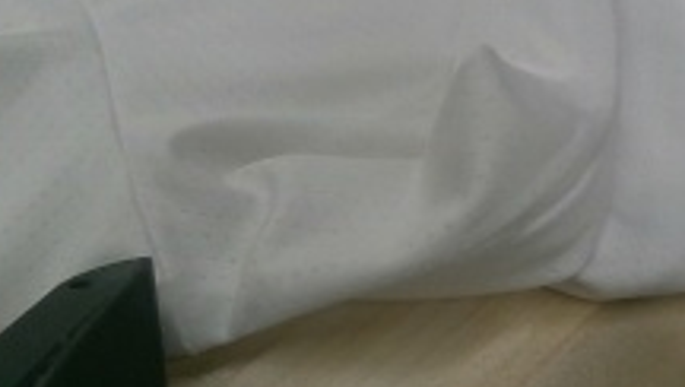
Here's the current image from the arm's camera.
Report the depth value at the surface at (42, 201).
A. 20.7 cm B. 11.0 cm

B.

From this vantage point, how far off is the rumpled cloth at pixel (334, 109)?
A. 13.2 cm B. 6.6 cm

A.

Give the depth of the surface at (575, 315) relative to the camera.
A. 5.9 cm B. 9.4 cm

B.

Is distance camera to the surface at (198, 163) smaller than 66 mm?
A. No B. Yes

A.

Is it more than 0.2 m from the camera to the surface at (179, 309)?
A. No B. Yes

A.

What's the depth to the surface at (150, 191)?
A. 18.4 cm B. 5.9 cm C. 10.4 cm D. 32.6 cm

C.

